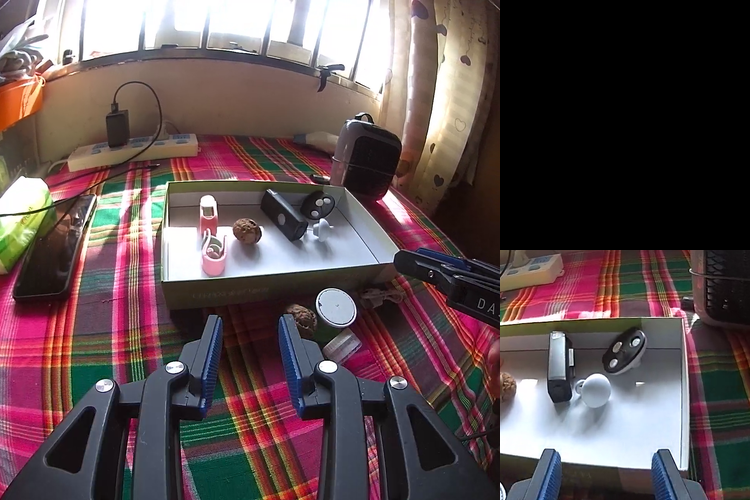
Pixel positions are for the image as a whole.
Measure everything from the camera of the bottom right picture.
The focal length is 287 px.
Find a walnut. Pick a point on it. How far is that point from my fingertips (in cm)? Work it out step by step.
Where the fingertips would meet: at (605, 463), depth ≈ 12.9 cm
Walnut: at (501, 387), depth ≈ 23.2 cm
Ahead = object depth − fingertip depth = 23.2 − 12.9 = 10.3 cm
Right of the fingertips ≈ -8.7 cm
Down from the fingertips ≈ -3.4 cm
Straight-line distance = √(ahead² + right² + down²) = √(10.3² + (-8.7)² + (-3.4)²) = 13.9 cm
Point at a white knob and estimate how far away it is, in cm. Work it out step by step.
Pixel: (596, 390)
Opposite edges: (580, 398), (610, 383)
Size in the image = √((610 − 580)² + (398 − 383)²) = 34 px
Physical size ≈ 2.5 cm
Distance = focal length × physical size ÷ size in the image = 287 × 2.5 ÷ 34 = 21.1 cm
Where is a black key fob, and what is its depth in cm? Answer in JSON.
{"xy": [625, 351], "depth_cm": 24.1}
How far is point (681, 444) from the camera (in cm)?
19.1
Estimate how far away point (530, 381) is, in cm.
26.3
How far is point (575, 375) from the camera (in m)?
0.259
